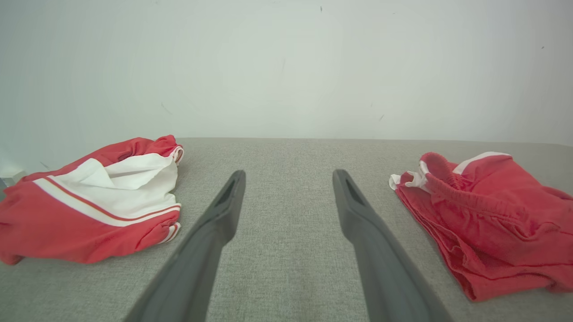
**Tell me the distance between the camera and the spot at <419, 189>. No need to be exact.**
26 cm

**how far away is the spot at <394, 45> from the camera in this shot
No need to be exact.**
51 cm

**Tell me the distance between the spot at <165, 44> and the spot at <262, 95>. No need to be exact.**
25 cm

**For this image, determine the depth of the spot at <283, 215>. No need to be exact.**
25 cm

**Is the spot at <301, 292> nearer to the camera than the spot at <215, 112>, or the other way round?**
The spot at <301, 292>

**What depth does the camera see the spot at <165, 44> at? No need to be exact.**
51 cm

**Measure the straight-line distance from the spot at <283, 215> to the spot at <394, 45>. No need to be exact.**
49 cm

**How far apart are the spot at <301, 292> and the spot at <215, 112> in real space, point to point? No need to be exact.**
50 cm

